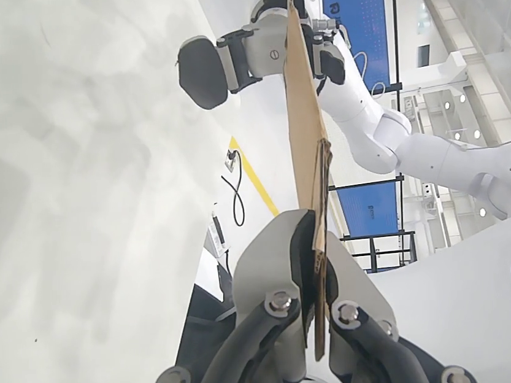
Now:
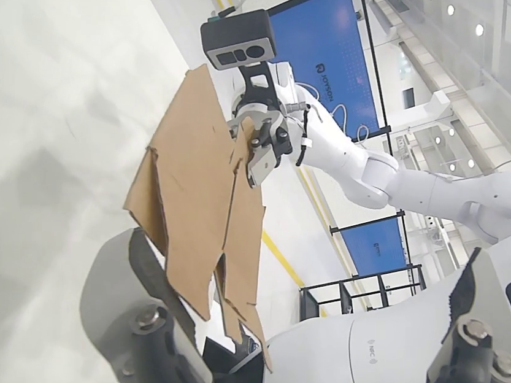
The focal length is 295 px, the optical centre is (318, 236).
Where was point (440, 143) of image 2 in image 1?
[449, 109]
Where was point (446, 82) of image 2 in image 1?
[465, 43]
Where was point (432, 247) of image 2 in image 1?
[424, 216]
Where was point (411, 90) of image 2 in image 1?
[427, 47]
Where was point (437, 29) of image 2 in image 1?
out of view
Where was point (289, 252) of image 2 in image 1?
[283, 206]
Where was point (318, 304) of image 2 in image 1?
hidden
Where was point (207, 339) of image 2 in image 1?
[195, 286]
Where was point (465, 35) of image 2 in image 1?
out of view
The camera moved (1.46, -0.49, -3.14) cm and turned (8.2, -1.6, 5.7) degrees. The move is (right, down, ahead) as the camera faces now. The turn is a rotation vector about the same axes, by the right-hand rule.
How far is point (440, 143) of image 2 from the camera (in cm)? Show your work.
Same point in image 1: (449, 109)
Lens distortion: small
Corrected for the turn = (449, 109) rotated by (-8.2, 1.6, -5.7) degrees = (441, 143)
Disparity in x = 441 - 440 = 1 px, too small to triangulate
Depth ~ 579.7 cm
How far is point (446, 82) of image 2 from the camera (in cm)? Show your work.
Same point in image 1: (465, 43)
Lens distortion: too large to triangulate
Depth ~ 565.7 cm
